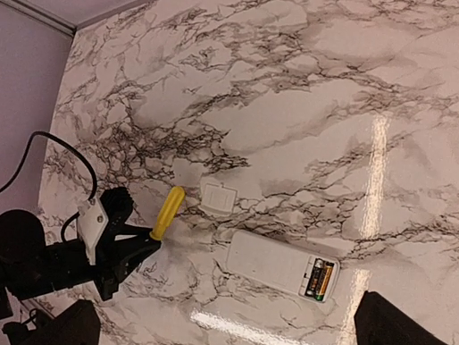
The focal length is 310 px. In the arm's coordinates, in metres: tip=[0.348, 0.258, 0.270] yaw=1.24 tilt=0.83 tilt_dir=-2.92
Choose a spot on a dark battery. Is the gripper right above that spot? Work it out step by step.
Dark battery: at (319, 265)
Going straight down, the gripper lands at: (341, 251)
Error right in the image ≈ -0.023 m
Error up in the image ≈ -0.013 m
Image right, in the arm's axes = (cos(yaw), sin(yaw)) = (cos(1.24), sin(1.24)) = (0.325, 0.946)
Image up, in the arm's axes = (-sin(yaw), cos(yaw)) = (-0.946, 0.325)
Move = error right * image right + error up * image up = -0.023 * (0.325, 0.946) + (-0.013) * (-0.946, 0.325) = (0.005, -0.026) m
Goal = tip + move = (0.348, 0.258) + (0.005, -0.026) = (0.353, 0.232) m
Distance to move = sqrt(0.005^2 + (-0.026)^2) = 0.026 m
Lined up (within 0.02 m)? 0.026 >= 0.02, so no
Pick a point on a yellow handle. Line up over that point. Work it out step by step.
Yellow handle: at (176, 196)
Going straight down, the gripper lands at: (341, 251)
Error right in the image ≈ -0.197 m
Error up in the image ≈ 0.072 m
Image right, in the arm's axes = (cos(yaw), sin(yaw)) = (cos(1.24), sin(1.24)) = (0.325, 0.946)
Image up, in the arm's axes = (-sin(yaw), cos(yaw)) = (-0.946, 0.325)
Move = error right * image right + error up * image up = -0.197 * (0.325, 0.946) + 0.072 * (-0.946, 0.325) = (-0.132, -0.163) m
Goal = tip + move = (0.348, 0.258) + (-0.132, -0.163) = (0.216, 0.095) m
Distance to move = sqrt((-0.132)^2 + (-0.163)^2) = 0.210 m
Lined up before the move (within 0.02 m)? 0.210 >= 0.02, so no
